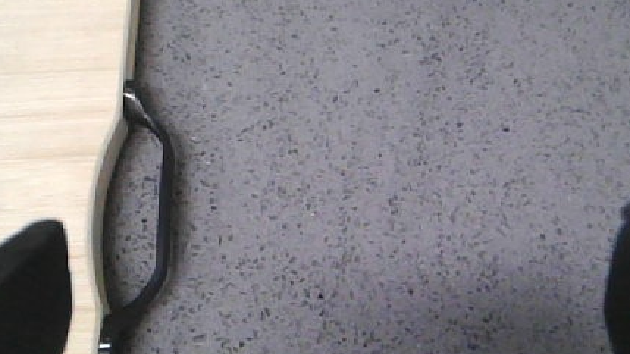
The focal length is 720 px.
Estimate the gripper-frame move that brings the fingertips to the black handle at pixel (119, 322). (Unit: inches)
3.2 in left, 4.0 in down and 4.4 in forward

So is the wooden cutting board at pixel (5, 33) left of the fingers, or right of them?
left

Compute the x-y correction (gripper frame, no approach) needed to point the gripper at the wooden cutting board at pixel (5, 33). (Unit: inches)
5.8 in left and 0.9 in down

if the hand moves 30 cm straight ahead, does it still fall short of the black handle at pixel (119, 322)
no

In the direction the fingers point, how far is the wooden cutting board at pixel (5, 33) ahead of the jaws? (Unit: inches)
8.0 in

